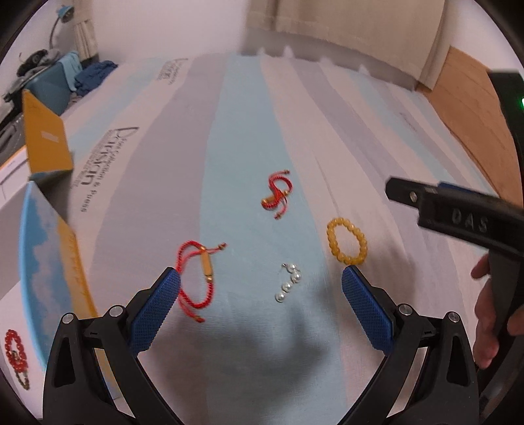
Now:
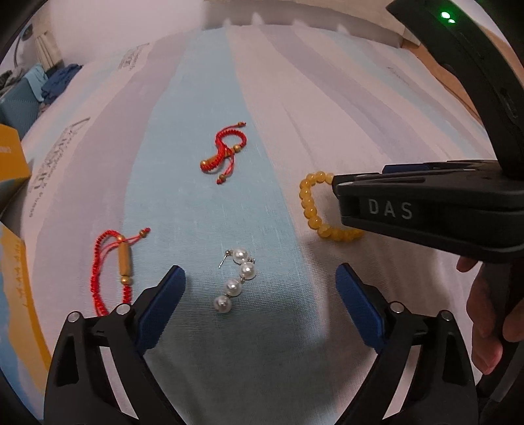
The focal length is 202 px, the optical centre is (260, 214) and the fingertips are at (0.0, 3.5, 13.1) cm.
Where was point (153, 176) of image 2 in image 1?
[221, 203]
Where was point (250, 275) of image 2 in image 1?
[298, 280]
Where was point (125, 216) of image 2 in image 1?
[201, 231]
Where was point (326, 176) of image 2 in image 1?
[344, 221]
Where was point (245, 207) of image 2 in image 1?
[293, 236]
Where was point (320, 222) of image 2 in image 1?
[339, 251]
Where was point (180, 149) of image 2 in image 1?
[241, 184]
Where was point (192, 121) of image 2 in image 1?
[246, 160]
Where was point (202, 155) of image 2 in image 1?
[259, 193]
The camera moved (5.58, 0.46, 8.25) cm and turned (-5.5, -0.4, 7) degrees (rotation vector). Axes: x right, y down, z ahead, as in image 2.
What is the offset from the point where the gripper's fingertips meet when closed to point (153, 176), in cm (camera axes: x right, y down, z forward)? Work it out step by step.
In image 1: (221, 203)
Lens distortion: too large to triangulate
Depth ≈ 17.8 cm
Right of the camera ≈ -10.7 cm
Down from the camera ≈ -3.8 cm
Offset = (right, down, depth) - fingertips = (-10.7, -3.8, 17.8) - (0.0, 3.5, 13.1) = (-10.7, -7.3, 4.7) cm
Between the fingers? no
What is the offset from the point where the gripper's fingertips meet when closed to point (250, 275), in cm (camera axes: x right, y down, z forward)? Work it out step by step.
In image 1: (298, 280)
Lens distortion: too large to triangulate
Depth ≈ 12.9 cm
Right of the camera ≈ -0.7 cm
Down from the camera ≈ 4.1 cm
Offset = (right, down, depth) - fingertips = (-0.7, 4.1, 12.9) - (0.0, 3.5, 13.1) = (-0.7, 0.6, -0.2) cm
Between the fingers? yes
